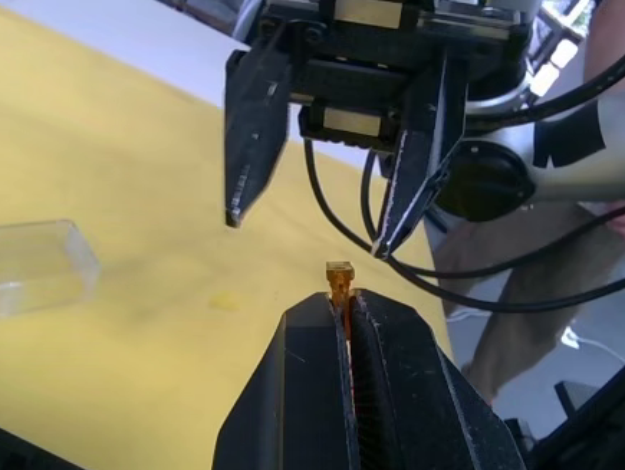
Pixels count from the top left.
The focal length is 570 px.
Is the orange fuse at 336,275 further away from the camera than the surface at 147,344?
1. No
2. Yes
1
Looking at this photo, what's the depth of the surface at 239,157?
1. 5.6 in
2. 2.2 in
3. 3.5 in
1
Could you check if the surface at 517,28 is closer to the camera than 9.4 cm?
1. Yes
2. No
2
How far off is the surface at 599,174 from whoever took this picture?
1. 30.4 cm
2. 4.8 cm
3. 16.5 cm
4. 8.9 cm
1
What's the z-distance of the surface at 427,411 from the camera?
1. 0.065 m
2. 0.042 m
1
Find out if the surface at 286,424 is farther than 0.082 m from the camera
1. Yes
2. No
2
